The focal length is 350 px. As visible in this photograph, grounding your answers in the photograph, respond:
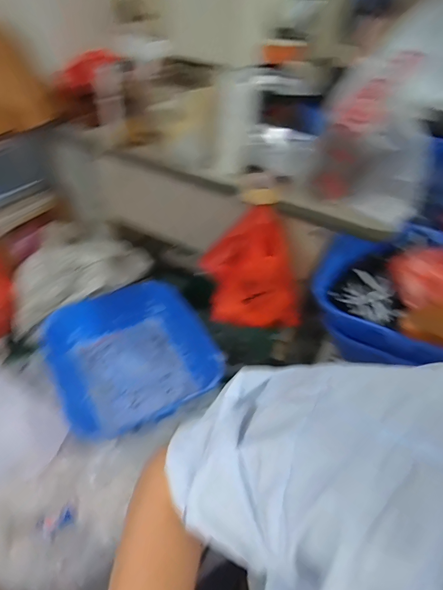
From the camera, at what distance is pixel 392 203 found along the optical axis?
87.7cm

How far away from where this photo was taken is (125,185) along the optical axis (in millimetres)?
1219

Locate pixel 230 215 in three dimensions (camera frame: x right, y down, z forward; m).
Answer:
(0.028, -0.242, 1.067)

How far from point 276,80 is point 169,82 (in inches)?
15.21

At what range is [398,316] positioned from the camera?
0.95 m

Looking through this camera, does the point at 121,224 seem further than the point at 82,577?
Yes

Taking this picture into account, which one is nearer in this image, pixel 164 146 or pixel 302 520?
pixel 302 520

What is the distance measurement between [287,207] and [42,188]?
34.05 inches

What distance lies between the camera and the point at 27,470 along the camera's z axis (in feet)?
3.34

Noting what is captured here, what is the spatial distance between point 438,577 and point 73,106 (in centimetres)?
126.2

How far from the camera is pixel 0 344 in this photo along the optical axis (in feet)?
4.46

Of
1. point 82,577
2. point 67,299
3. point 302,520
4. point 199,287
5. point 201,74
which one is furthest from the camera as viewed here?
point 199,287

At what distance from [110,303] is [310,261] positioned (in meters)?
0.81

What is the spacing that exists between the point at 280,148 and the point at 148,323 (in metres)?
0.83

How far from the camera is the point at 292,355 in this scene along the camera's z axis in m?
1.32

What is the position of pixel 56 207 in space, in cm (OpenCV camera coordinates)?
(-61.2, -32.4, 130.0)

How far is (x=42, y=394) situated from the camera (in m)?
1.18

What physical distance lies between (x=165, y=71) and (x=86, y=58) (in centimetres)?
25.3

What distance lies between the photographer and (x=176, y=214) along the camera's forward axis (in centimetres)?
121.7

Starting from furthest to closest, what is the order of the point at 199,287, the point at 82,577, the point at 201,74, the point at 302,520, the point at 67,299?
the point at 199,287
the point at 67,299
the point at 201,74
the point at 82,577
the point at 302,520

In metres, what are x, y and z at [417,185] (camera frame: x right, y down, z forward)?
(0.435, -0.244, 0.778)

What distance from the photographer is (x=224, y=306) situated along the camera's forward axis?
43.20 inches

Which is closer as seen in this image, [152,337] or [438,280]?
[438,280]
